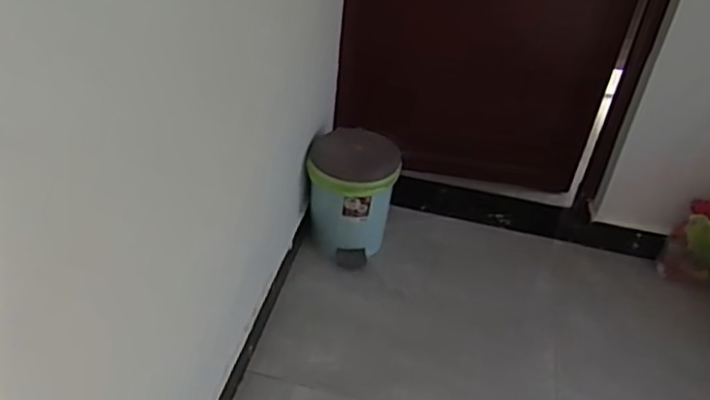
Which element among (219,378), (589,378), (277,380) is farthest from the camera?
(589,378)

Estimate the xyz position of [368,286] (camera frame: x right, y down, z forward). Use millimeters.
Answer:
(39, 248, 1968)

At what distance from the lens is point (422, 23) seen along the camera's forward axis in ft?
6.69

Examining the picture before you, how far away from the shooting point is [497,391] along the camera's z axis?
1739 millimetres

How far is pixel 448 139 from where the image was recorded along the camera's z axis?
2.18 m

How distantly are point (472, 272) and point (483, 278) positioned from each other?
0.04m

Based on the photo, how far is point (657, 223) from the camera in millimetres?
2002

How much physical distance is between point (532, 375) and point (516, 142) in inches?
29.59

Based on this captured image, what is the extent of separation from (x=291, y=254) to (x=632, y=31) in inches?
44.58

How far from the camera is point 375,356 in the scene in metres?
1.79

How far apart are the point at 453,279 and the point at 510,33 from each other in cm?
75.0

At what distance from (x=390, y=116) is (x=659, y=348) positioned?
1014 mm

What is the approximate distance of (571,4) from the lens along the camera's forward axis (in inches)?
76.89

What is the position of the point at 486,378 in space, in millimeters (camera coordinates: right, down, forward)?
(336, 457, 1771)

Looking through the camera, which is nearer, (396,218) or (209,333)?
(209,333)

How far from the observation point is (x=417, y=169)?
7.307 feet

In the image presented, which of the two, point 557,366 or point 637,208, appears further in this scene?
point 637,208

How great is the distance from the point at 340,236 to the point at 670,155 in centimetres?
93.0

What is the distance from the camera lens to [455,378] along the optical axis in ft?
5.72

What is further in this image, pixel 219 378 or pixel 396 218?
pixel 396 218

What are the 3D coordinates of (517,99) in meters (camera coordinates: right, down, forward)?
(0.497, -0.308, 2.109)

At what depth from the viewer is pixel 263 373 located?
5.537 feet

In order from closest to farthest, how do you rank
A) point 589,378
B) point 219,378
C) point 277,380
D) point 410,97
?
point 219,378 < point 277,380 < point 589,378 < point 410,97
